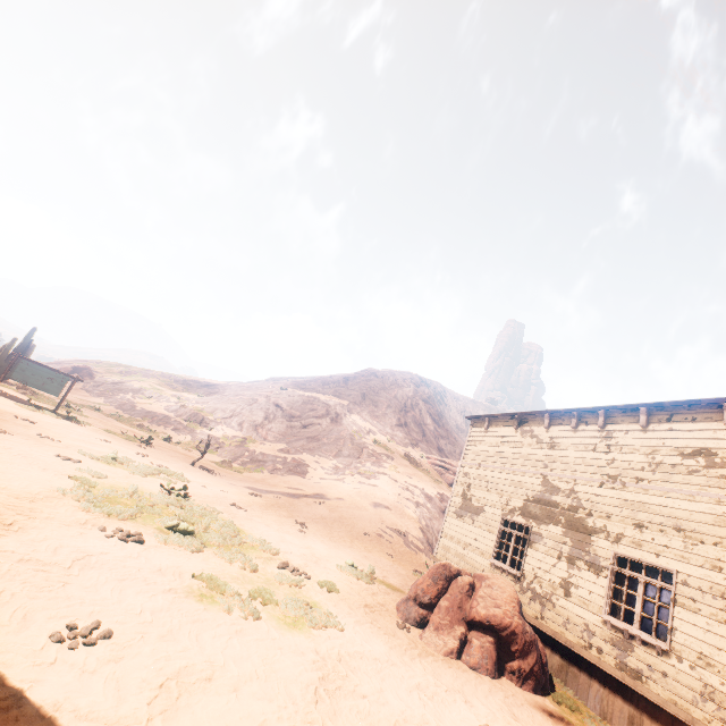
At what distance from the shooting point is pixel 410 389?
6066 centimetres

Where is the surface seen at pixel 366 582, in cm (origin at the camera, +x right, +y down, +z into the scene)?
(12, 666, 1102)

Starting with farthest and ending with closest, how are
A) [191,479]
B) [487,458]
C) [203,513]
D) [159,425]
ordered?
[159,425], [191,479], [487,458], [203,513]

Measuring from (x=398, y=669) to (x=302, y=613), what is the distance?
76.5 inches

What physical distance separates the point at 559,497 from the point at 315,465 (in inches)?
907

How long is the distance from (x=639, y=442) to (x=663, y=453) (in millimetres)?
643

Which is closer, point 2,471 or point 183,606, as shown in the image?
point 183,606

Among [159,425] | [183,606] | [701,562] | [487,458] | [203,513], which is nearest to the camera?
[183,606]

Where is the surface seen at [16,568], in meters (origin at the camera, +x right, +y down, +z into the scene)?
(-4.52, 2.69, 4.74)

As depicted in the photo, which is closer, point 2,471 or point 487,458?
point 2,471

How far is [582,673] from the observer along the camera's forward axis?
8.46 meters

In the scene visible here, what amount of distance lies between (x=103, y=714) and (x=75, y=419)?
824 inches

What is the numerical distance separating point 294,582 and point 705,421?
10177mm

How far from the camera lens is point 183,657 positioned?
14.6 ft

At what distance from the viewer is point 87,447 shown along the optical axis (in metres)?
14.1

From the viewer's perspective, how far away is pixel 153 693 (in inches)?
145

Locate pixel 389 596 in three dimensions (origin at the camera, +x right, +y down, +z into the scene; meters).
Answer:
(0.79, 6.90, 10.75)

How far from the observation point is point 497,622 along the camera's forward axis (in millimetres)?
8211

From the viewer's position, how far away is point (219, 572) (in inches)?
294

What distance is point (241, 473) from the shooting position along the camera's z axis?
2602 centimetres

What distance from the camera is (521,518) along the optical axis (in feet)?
38.8

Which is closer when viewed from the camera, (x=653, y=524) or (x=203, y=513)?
(x=653, y=524)

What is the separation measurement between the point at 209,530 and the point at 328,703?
254 inches
